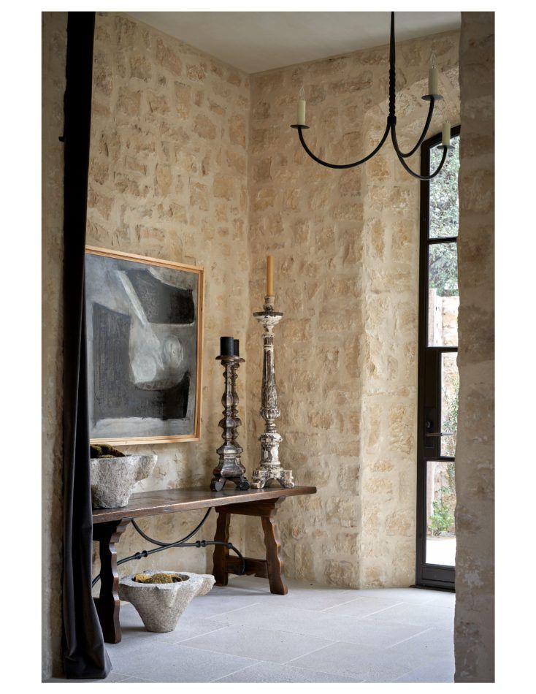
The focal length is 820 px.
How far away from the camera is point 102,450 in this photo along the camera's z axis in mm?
3910

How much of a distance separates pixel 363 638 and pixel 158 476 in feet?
5.13

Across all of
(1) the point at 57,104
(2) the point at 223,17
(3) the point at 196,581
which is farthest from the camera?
(2) the point at 223,17

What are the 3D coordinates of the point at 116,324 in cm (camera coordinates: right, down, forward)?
(-84, -12, 454)

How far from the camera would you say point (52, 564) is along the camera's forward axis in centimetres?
321

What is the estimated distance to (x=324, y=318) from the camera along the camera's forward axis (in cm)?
530

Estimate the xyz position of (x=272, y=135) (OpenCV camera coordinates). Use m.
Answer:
(0.03, -1.43, 5.57)

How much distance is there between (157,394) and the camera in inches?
188

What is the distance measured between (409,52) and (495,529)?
155 inches

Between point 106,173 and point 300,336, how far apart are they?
5.40 feet

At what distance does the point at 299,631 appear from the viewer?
159 inches

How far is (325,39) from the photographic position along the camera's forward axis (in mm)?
5031

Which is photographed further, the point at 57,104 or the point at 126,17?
the point at 126,17

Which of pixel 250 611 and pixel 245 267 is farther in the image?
pixel 245 267

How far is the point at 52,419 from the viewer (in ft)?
10.6

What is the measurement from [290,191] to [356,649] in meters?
2.98

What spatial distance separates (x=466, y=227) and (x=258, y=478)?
306cm

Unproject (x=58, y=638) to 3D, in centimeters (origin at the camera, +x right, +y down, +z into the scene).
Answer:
(-82, 114, 322)

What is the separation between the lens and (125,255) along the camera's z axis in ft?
15.1

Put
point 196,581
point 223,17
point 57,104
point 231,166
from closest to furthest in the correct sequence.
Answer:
point 57,104 → point 196,581 → point 223,17 → point 231,166

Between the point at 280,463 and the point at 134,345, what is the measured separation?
1.27m

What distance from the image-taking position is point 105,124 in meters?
4.62
